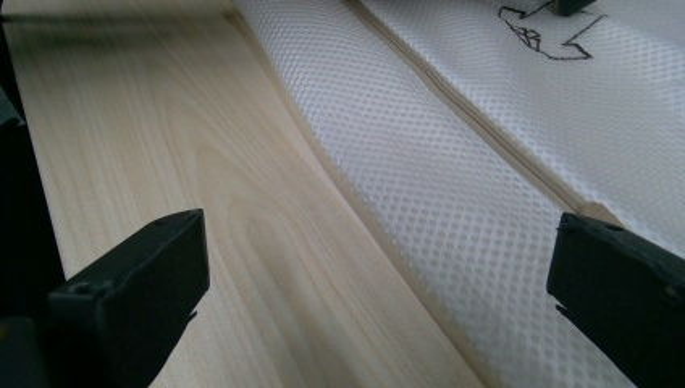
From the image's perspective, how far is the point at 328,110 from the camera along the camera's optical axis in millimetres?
180

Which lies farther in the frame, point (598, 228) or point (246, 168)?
point (246, 168)

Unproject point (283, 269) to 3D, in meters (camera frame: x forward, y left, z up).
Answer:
(0.134, 0.022, -0.029)

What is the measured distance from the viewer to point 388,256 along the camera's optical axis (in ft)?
0.44

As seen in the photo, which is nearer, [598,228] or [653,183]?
[598,228]

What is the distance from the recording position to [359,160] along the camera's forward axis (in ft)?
0.53

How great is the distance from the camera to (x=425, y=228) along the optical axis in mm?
141

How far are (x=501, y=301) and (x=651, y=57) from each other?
153 millimetres

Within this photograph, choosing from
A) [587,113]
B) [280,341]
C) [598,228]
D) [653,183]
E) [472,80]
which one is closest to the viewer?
[598,228]

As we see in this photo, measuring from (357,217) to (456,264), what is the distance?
0.04 m

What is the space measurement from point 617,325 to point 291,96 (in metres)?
0.16

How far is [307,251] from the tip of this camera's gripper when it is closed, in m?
0.04

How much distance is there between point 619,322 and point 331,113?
5.55 inches

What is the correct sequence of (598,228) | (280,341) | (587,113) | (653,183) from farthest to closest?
(587,113) → (653,183) → (280,341) → (598,228)

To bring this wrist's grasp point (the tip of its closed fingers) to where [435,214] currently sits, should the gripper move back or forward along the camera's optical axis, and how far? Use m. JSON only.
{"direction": "forward", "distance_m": 0.032}

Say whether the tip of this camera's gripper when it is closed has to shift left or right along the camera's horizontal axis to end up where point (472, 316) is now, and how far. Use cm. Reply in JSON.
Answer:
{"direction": "right", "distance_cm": 3.7}

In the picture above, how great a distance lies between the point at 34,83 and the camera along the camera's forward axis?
202 mm

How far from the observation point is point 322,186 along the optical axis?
15.4 cm

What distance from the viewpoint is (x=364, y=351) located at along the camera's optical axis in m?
0.12

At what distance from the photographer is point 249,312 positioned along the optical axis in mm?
126

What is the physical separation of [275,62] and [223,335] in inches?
5.90

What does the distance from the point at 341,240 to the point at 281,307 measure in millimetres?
34

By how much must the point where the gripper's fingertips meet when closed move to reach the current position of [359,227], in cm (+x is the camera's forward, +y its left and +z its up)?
(3.0, 0.2, -0.7)

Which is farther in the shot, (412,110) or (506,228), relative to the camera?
(412,110)

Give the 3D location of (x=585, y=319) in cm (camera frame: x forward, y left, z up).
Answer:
(7.8, -5.4, -2.8)

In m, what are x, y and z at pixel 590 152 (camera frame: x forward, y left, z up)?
(0.156, -0.111, 0.018)

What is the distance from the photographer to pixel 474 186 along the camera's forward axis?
151 mm
